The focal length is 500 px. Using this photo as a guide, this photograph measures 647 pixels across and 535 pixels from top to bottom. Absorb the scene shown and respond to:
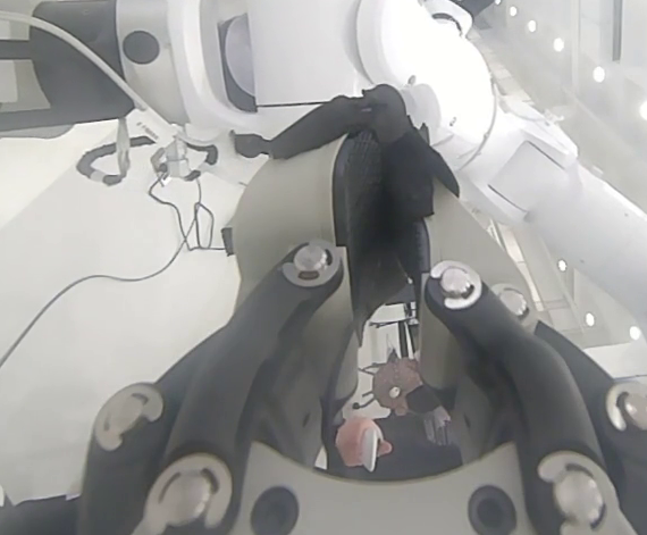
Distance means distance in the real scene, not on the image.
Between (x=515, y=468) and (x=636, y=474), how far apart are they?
16mm

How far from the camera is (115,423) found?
0.08 m

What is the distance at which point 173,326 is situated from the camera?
1.92 meters

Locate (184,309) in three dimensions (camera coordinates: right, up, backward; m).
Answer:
(-0.478, -0.113, -2.003)

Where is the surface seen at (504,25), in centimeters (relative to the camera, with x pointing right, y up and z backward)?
(243.8, 325.0, -599.0)

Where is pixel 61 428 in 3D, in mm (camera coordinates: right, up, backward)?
(-600, -346, -1433)

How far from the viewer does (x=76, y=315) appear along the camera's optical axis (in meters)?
1.48

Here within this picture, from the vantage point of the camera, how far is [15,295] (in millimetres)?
1287

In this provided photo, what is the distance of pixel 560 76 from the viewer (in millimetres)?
5996

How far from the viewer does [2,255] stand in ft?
4.12

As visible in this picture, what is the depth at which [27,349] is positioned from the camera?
4.340 ft

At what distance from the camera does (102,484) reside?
0.08m

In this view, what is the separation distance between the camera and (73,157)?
47.7cm
